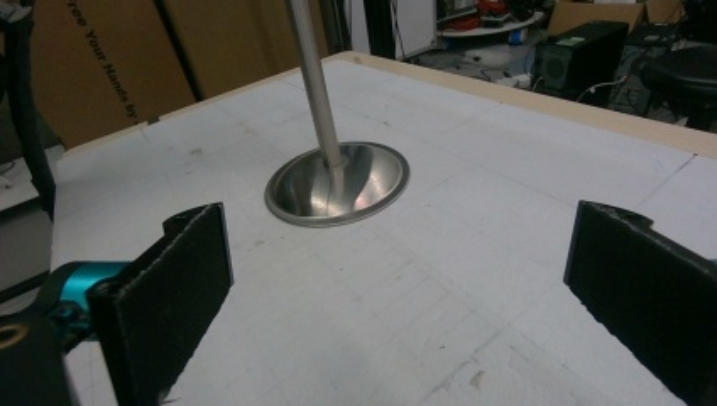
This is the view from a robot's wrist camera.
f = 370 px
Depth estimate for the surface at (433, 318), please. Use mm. Approx. 227 mm.
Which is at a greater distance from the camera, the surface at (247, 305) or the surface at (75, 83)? The surface at (75, 83).
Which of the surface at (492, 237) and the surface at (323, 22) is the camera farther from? The surface at (323, 22).
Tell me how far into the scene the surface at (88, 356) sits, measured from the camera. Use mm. Approx. 245 mm.
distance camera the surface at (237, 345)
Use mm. Approx. 234 mm.
